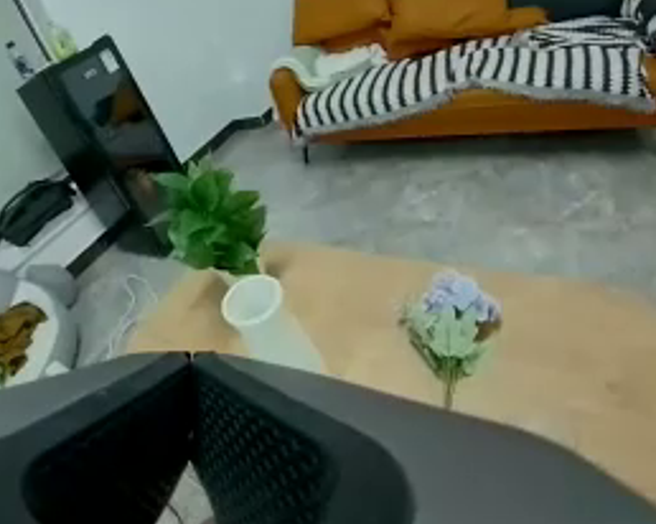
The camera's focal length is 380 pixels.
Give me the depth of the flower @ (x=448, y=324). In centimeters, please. around 59 centimeters
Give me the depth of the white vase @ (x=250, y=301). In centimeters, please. around 51 centimeters
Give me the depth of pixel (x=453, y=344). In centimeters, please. around 58 centimeters
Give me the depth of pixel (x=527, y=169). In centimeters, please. around 154 centimeters
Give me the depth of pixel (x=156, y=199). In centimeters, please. around 169 centimeters
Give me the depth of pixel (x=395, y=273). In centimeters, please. around 77 centimeters
